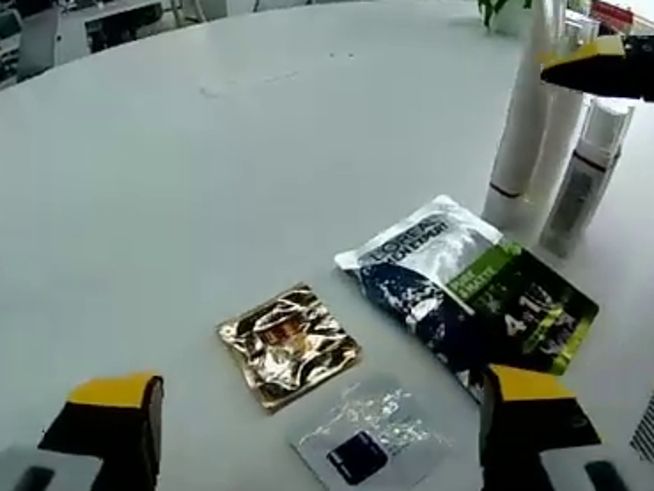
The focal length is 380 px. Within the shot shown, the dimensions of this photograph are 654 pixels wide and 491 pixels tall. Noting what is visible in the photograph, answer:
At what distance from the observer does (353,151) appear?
361mm

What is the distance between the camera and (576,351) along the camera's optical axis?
196 millimetres

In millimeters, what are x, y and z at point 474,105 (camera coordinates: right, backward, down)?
(201, -452, -183)

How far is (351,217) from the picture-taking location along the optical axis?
0.290 m

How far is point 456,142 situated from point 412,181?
3.88 inches

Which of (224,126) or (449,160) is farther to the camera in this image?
(224,126)

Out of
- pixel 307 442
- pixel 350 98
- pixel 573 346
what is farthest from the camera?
pixel 350 98

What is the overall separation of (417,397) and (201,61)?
654 mm

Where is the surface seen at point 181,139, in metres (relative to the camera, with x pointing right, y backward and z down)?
(-0.162, -0.385, -0.117)

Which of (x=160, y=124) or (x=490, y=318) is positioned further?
(x=160, y=124)

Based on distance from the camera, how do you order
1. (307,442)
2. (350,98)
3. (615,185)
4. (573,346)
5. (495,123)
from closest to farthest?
(307,442) < (573,346) < (615,185) < (495,123) < (350,98)

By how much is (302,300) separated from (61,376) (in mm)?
166

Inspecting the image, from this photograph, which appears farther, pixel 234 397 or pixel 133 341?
pixel 133 341

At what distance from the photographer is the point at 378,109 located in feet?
1.418

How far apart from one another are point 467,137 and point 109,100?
0.528 m

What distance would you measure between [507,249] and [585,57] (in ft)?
0.511

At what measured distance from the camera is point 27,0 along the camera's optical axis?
7.437 feet

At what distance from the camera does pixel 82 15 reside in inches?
71.09

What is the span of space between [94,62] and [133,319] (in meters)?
0.790

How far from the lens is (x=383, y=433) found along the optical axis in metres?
0.173

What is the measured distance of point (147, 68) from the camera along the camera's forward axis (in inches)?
23.51

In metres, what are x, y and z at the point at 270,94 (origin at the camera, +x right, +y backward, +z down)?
(-0.075, -0.467, -0.200)

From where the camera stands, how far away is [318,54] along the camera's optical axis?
605mm
